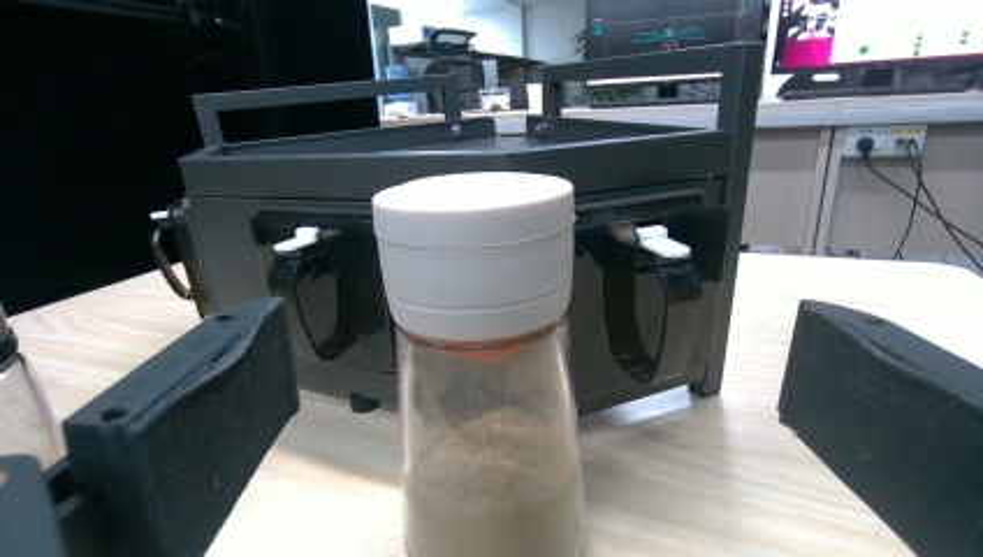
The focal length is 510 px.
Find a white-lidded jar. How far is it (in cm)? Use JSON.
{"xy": [471, 228], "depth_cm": 11.5}
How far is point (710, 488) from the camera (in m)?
0.21
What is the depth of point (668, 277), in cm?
17.6
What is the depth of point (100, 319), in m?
0.41
